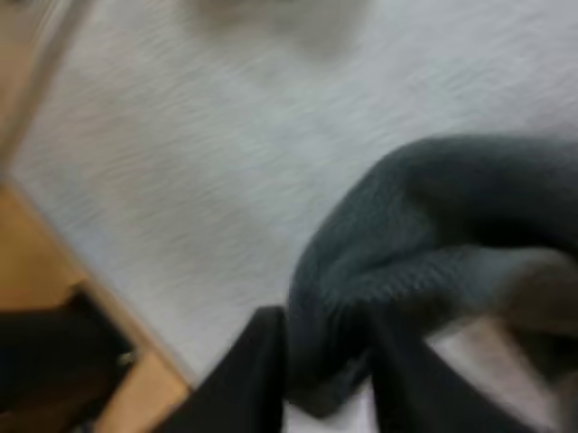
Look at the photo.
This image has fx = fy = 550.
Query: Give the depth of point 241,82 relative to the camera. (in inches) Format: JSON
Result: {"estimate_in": 14.2}
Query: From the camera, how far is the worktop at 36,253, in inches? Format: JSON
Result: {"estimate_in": 17.6}
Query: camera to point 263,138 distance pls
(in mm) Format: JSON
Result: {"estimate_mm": 349}
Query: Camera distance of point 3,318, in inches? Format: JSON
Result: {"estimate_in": 13.3}
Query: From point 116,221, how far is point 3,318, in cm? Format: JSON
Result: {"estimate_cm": 10.2}
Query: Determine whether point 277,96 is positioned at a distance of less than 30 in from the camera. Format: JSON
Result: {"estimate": true}
